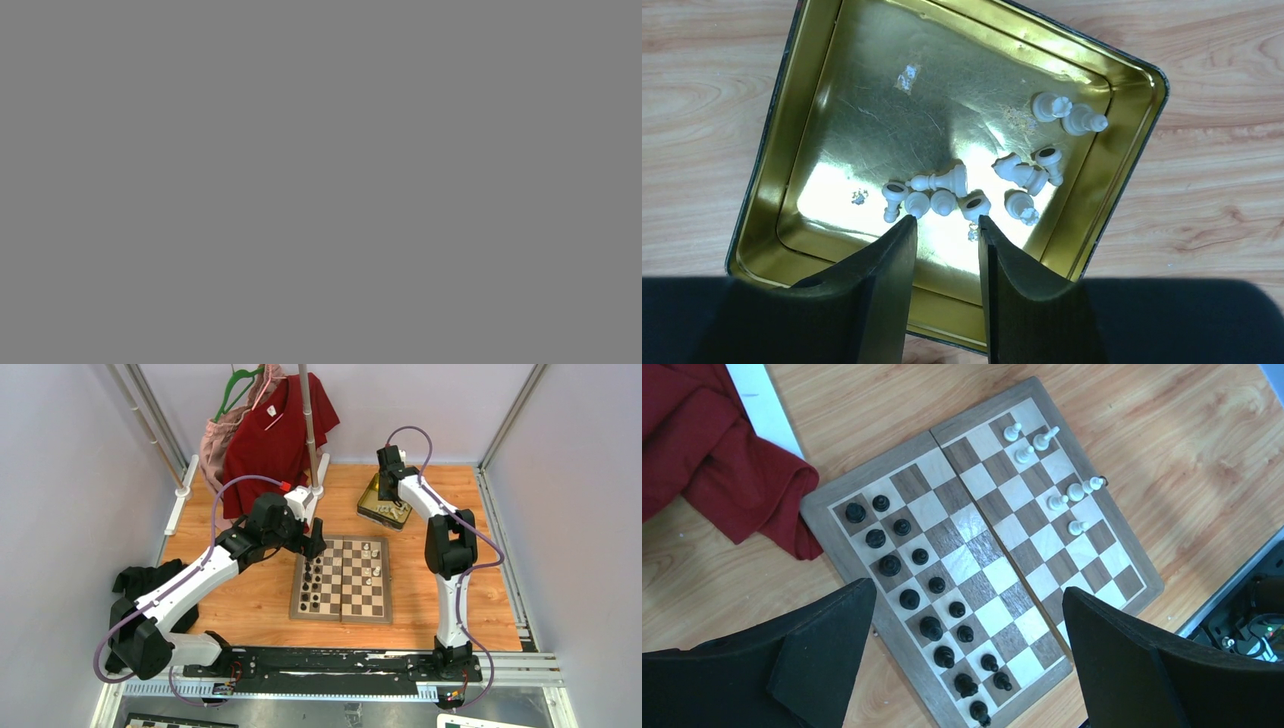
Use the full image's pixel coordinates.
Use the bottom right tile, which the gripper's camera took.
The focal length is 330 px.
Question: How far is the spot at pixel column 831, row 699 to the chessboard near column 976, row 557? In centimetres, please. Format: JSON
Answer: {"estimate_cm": 22.9}

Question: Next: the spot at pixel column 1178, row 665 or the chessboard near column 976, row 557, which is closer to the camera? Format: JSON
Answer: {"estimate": "spot at pixel column 1178, row 665"}

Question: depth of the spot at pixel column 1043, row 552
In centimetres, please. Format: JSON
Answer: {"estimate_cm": 34.1}

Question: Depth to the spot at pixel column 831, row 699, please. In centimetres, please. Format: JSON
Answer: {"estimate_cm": 10.6}

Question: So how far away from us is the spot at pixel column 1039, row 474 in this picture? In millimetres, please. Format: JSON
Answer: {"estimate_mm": 350}

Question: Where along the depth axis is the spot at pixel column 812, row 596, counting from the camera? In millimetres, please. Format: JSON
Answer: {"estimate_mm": 313}

